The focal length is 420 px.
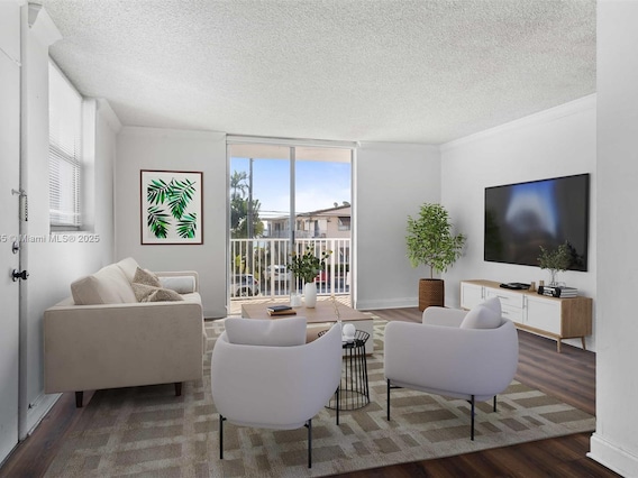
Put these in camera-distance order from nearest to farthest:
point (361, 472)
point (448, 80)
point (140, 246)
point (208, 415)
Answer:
1. point (361, 472)
2. point (208, 415)
3. point (448, 80)
4. point (140, 246)

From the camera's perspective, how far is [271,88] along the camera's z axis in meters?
4.01

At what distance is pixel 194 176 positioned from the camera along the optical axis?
578 centimetres

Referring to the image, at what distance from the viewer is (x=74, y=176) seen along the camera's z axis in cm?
403

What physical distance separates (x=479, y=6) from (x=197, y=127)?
3.92 metres

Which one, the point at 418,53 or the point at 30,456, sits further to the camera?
the point at 418,53

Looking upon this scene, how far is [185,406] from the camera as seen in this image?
2895 millimetres

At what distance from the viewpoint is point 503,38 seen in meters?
3.01

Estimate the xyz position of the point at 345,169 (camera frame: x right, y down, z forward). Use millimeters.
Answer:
(449, -1181, 7228)

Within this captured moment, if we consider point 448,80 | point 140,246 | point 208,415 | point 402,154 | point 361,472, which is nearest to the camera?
point 361,472

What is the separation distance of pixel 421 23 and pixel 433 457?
104 inches

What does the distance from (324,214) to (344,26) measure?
445 centimetres

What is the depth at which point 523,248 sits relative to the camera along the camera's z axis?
16.7 feet

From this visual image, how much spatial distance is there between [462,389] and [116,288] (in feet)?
8.17

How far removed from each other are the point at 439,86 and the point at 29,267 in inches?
142

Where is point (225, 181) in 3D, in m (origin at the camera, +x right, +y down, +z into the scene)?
(-1.32, -0.81, 5.91)

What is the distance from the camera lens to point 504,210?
5393 millimetres

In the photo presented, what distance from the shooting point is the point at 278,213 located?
21.5 feet

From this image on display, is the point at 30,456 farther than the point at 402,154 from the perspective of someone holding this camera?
No

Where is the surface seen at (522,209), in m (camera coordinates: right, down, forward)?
(2.45, -0.36, 5.11)

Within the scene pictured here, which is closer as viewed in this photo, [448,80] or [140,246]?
[448,80]

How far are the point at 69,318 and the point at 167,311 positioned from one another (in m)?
0.60

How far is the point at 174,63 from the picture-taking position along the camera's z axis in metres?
3.41
